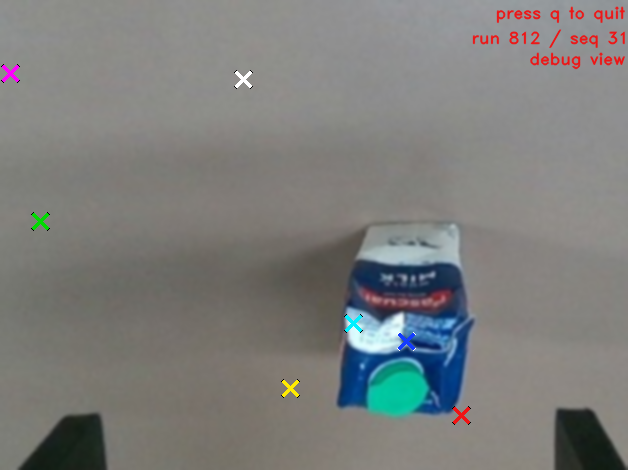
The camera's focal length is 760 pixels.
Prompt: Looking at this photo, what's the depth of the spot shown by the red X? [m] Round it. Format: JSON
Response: {"value_m": 0.66}

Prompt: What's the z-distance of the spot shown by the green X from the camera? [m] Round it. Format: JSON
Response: {"value_m": 0.65}

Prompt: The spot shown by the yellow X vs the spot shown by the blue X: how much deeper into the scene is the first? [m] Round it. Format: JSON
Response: {"value_m": 0.23}

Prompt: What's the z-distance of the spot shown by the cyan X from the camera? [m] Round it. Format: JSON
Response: {"value_m": 0.43}

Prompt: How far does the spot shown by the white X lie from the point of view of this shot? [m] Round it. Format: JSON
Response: {"value_m": 0.60}

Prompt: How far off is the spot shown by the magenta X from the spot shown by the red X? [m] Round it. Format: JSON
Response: {"value_m": 0.47}

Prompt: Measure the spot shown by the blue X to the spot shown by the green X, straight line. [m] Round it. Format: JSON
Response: {"value_m": 0.36}

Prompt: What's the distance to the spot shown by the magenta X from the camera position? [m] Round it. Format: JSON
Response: {"value_m": 0.62}

